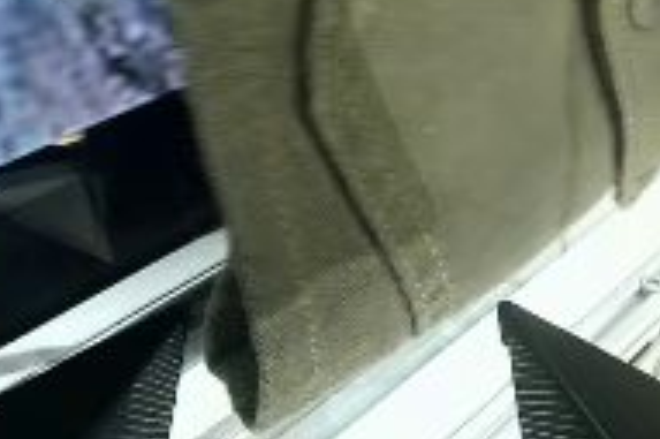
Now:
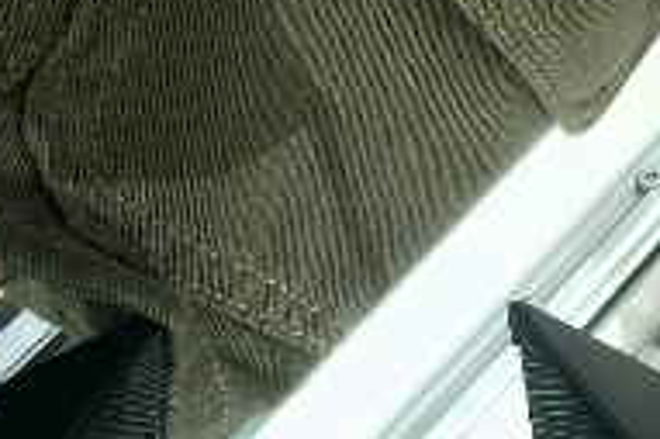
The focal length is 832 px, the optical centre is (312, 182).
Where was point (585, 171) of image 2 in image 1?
[646, 258]
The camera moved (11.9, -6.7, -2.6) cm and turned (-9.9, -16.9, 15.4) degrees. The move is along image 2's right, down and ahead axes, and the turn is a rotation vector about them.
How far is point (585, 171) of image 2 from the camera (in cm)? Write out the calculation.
Match in image 1: (646, 258)
Lens distortion: small
Corrected for the turn = (646, 258) rotated by (9.9, 16.9, -15.4) degrees = (972, -33)
Parallax in x = 972 − 585 = 387 px
Pixels from centre = 972 − 312 = 660 px
Depth = (focal length × move right − pixels from centre × move ahead) / parallax = (832 × 11.9 − 660 × (-2.6)) / 387 = (9900.8 − (-1716)) / 387 = 11616.8 / 387 = 30.0 cm
